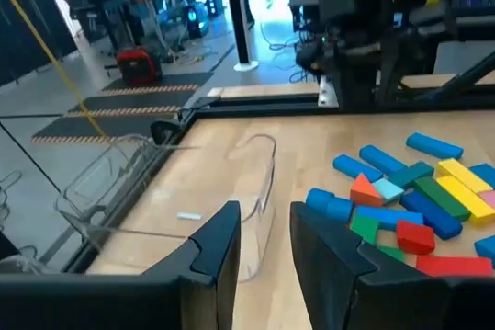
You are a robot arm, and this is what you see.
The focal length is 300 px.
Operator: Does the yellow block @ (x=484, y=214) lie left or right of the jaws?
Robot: right
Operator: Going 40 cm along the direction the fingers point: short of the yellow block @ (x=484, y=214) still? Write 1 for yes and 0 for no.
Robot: 0
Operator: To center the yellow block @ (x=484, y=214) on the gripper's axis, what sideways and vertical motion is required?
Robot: 27.1 cm right, 11.0 cm down
